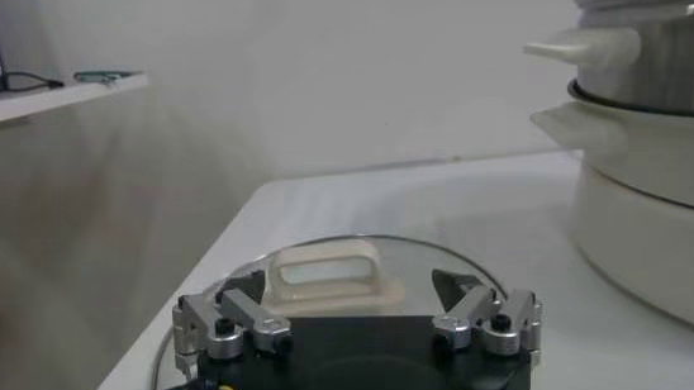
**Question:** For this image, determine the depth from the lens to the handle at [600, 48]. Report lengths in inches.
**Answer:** Roughly 10.3 inches.

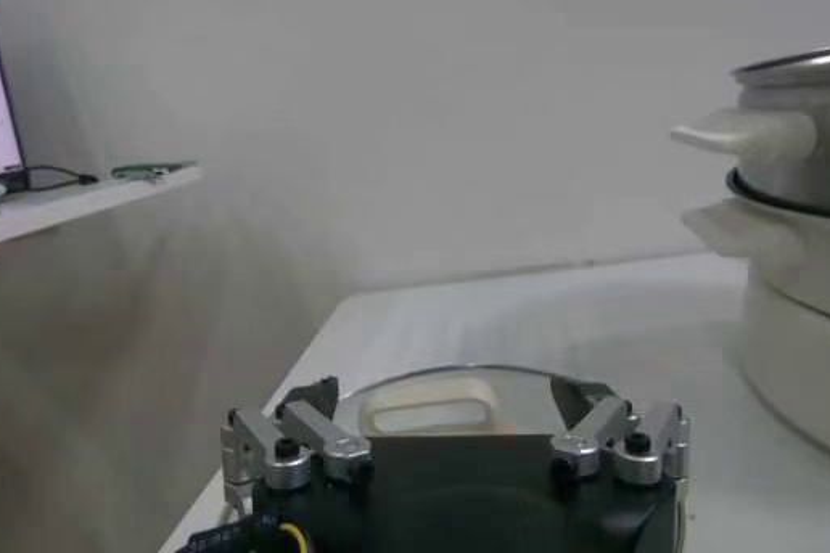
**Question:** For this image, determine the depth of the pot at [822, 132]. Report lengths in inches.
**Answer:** Roughly 10.0 inches.

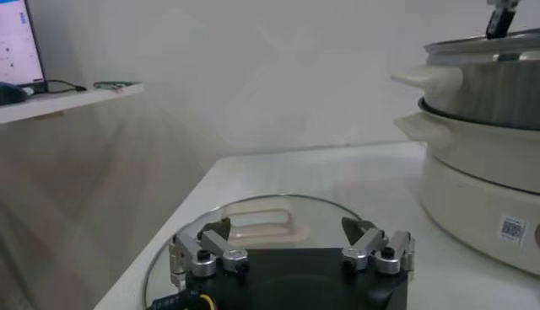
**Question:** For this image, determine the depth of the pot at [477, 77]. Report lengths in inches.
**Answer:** Roughly 9.8 inches.

